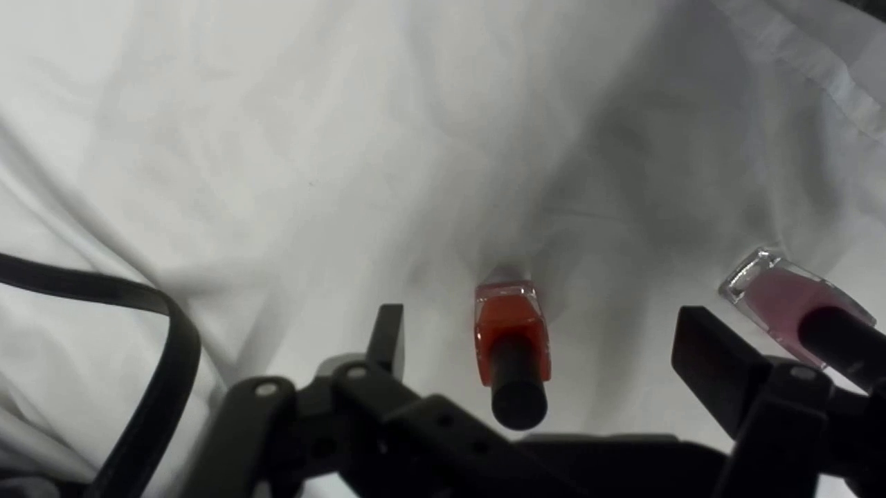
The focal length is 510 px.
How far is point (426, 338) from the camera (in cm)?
23.6
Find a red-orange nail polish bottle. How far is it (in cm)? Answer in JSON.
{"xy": [511, 315], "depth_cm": 19.5}
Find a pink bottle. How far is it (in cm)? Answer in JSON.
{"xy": [789, 305], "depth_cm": 18.3}
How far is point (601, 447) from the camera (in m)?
0.094
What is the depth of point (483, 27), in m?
0.200
